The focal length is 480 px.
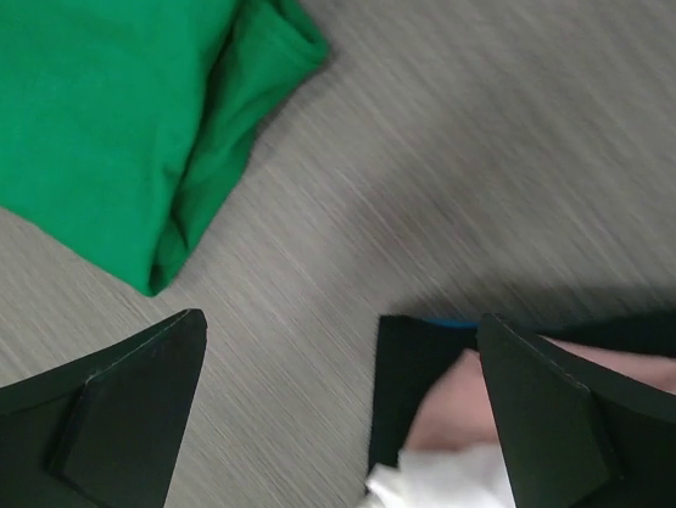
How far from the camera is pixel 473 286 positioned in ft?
0.836

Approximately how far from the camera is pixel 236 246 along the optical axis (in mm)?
277

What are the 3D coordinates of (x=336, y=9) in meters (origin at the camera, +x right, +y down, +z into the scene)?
(-0.001, -0.125, 0.244)

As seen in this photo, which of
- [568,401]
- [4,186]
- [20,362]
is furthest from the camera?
[20,362]

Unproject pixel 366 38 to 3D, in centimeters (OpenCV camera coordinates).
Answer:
(1.4, -11.0, 24.4)

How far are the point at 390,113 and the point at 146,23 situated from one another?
0.121m

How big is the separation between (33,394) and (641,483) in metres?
0.095

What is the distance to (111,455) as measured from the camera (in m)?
0.092

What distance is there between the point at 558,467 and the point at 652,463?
0.032m

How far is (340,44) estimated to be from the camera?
0.810 feet

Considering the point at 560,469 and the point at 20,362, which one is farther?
the point at 20,362

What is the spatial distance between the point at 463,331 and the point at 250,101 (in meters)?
0.155

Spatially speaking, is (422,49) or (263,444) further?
(263,444)

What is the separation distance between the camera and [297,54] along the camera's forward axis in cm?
22.7

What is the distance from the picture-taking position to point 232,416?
0.979 feet

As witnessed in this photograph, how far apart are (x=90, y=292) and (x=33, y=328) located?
0.175 ft

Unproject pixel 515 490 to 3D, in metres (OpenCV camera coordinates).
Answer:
(0.044, 0.059, 0.116)

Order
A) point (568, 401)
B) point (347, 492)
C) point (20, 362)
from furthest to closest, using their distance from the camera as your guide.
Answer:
point (20, 362) > point (347, 492) > point (568, 401)

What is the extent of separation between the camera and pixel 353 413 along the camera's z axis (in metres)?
0.281

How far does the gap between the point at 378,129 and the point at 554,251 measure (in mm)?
111

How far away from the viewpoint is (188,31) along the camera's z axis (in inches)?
8.13

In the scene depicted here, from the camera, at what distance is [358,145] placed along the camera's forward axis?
254 mm

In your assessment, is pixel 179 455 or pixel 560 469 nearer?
pixel 560 469
